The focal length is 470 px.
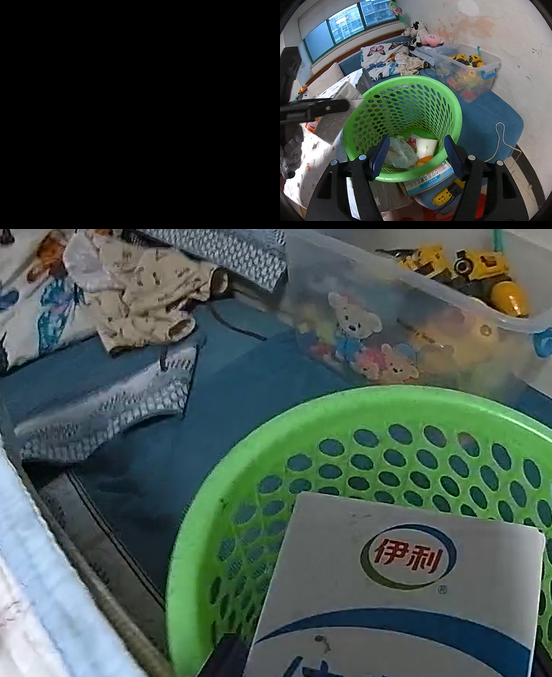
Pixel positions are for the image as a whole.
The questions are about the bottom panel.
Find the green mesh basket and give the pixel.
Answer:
(431, 426)

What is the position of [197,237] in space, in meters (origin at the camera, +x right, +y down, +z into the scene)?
(-0.186, -0.464, 0.945)

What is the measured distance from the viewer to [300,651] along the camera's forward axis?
0.098 metres

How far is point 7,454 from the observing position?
26.8 cm

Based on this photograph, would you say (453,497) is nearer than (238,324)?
Yes

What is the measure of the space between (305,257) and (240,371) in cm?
22.1

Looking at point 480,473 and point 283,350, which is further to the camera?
point 283,350

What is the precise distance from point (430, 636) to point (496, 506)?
0.242 metres

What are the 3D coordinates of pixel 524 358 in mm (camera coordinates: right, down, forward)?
(322, -136, 560)

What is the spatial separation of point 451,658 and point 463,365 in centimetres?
56.9

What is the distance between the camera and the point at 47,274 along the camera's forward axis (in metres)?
0.873

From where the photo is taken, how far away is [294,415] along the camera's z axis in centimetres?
26.1

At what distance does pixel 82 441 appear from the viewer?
0.696 metres

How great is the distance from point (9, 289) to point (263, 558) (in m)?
0.902

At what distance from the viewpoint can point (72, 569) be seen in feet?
0.697

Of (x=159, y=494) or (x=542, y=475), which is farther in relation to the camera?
(x=159, y=494)

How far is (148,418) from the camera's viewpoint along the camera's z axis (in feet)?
2.293

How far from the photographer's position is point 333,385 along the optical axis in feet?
2.509
